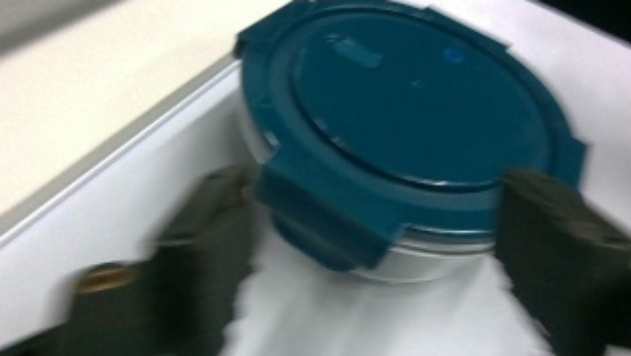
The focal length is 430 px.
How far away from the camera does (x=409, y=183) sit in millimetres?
151

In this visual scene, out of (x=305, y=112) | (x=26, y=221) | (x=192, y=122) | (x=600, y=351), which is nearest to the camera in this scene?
(x=600, y=351)

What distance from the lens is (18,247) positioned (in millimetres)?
183

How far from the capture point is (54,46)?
24.2cm

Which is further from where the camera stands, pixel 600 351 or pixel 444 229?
pixel 444 229

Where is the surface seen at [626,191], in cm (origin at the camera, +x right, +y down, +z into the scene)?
(20.6, 0.9, 27.6)

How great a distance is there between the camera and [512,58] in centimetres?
21.6

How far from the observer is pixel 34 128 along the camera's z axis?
0.20 meters

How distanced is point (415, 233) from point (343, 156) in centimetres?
3.7

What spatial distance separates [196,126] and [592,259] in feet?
0.70

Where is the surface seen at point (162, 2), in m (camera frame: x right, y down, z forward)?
(-0.100, -0.114, 0.287)

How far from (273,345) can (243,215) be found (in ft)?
0.35

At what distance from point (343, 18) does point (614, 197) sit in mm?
210

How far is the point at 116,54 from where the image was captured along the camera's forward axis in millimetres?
248

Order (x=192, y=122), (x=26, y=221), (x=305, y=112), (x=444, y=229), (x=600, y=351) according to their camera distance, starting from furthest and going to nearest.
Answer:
(x=192, y=122) > (x=26, y=221) > (x=305, y=112) > (x=444, y=229) > (x=600, y=351)

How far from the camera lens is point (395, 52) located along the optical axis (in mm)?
201

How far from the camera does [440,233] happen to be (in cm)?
14.2

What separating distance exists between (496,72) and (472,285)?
105mm

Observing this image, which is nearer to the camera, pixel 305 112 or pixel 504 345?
pixel 305 112

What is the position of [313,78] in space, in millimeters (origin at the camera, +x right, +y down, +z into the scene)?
(-1, -41, 177)

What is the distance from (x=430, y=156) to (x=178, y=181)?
4.95 inches

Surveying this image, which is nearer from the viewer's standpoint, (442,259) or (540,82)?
(442,259)

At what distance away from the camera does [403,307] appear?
0.643 feet
